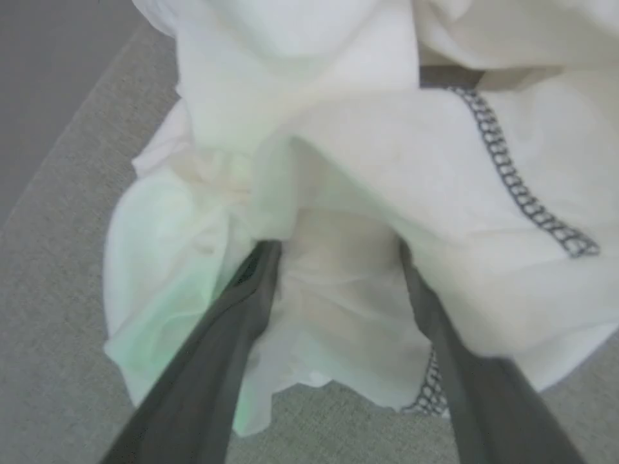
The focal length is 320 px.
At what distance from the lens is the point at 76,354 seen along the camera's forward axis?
0.484ft

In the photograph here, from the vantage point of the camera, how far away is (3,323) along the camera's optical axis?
15.8cm

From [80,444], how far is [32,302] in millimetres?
69

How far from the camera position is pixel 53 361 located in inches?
5.86

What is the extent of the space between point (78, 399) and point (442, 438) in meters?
0.16

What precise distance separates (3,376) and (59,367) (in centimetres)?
3.9

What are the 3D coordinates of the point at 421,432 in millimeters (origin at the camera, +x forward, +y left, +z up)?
(116, -42, -75)

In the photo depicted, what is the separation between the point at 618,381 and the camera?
0.11 metres

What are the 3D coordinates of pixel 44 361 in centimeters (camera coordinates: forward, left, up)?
(15.0, 12.3, -6.0)

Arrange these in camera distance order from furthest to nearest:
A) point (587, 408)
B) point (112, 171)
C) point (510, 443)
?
1. point (112, 171)
2. point (587, 408)
3. point (510, 443)

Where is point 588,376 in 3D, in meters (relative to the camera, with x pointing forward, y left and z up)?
(0.110, -0.105, -0.055)

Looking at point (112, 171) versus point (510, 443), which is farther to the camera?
point (112, 171)

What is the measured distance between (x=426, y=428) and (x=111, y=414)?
0.14 metres

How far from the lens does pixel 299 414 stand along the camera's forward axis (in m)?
0.12

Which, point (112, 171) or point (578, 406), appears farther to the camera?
point (112, 171)

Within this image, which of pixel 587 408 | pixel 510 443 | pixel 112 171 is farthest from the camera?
pixel 112 171

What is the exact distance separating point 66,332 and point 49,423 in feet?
0.14

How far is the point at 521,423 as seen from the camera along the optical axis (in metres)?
0.05

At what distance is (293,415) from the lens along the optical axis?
12.3 cm

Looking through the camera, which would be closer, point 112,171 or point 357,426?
point 357,426

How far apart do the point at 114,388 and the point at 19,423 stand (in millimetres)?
58

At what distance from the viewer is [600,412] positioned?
10.9cm

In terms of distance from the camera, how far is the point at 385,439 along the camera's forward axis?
0.12 m
